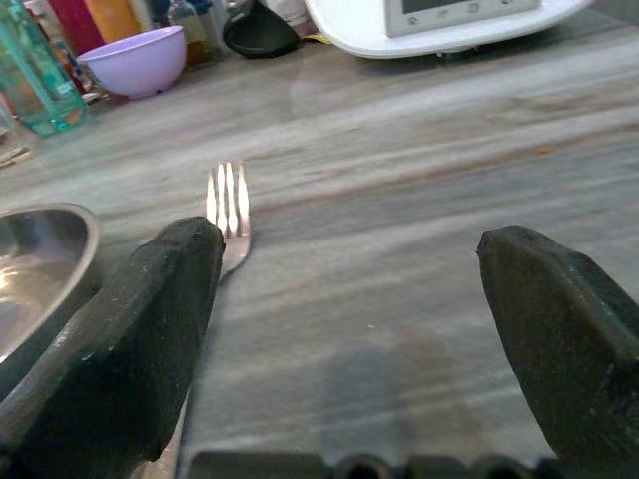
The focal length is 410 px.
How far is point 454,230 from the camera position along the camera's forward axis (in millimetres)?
165

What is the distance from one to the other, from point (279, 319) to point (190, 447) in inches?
1.92

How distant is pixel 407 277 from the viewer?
0.489ft

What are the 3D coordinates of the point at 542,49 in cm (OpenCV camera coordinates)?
(18.0, -14.9, 32.7)

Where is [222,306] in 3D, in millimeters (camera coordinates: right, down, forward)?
(-38, 28, 158)

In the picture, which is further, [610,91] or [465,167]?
[610,91]

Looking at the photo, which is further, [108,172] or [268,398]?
[108,172]

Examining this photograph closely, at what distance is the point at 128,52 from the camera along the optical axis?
46.9 centimetres

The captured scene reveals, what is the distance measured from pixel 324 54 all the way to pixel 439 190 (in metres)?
0.352

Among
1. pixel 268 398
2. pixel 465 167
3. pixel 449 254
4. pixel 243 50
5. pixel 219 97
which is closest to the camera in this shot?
pixel 268 398

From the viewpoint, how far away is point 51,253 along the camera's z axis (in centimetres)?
19.4

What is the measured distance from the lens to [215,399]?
0.125 m

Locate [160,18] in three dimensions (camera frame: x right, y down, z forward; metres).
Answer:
(-0.229, -0.309, 0.581)

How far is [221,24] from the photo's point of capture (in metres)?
0.593

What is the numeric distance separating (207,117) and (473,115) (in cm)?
24.1

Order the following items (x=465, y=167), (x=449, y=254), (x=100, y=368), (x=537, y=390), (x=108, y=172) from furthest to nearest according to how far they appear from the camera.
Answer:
(x=108, y=172)
(x=465, y=167)
(x=449, y=254)
(x=537, y=390)
(x=100, y=368)

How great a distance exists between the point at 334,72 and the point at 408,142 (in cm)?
20.3

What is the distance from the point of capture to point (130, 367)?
6.0 centimetres

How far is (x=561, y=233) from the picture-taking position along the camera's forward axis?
15.1 centimetres

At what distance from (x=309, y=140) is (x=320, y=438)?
0.206m

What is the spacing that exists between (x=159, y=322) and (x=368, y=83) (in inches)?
12.99

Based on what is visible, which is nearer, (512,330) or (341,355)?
(512,330)

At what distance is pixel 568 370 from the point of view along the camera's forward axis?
0.222 feet
